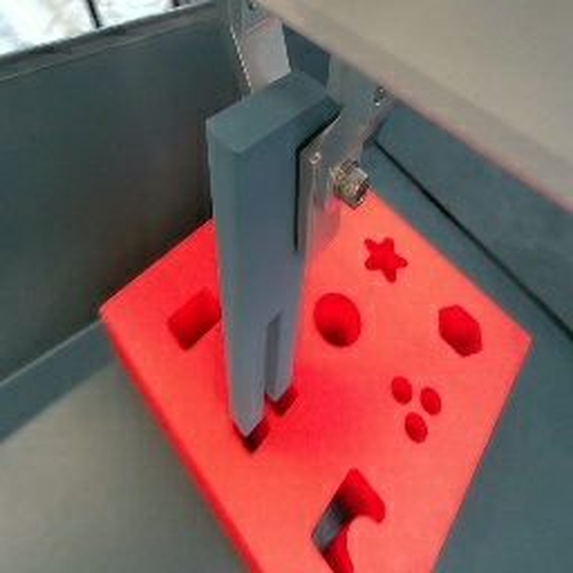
The surface at x=36, y=198 and the surface at x=524, y=305: which of them is farther from the lens?
the surface at x=524, y=305

The surface at x=381, y=189 and the surface at x=182, y=25: which of them is farther from the lens?
the surface at x=381, y=189

The surface at x=307, y=204 and the surface at x=506, y=352: which of them is farther from the lens?
the surface at x=506, y=352

